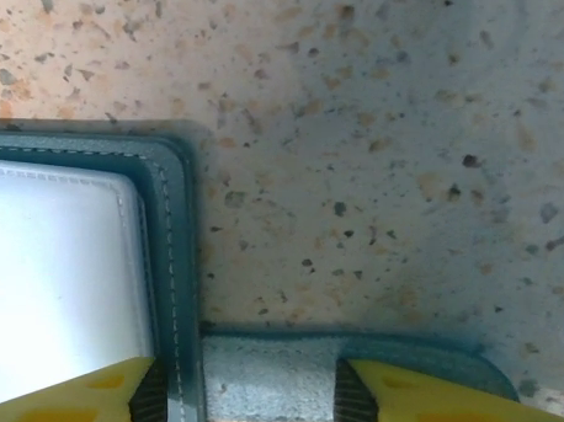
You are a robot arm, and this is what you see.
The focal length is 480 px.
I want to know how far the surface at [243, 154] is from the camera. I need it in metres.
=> About 0.080 m.
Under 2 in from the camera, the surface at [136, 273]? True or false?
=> False.
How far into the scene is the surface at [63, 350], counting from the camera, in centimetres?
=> About 9.8 cm.
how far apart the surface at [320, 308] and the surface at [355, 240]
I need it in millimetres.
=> About 15 mm.
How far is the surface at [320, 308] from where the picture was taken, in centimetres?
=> About 8.9 cm.
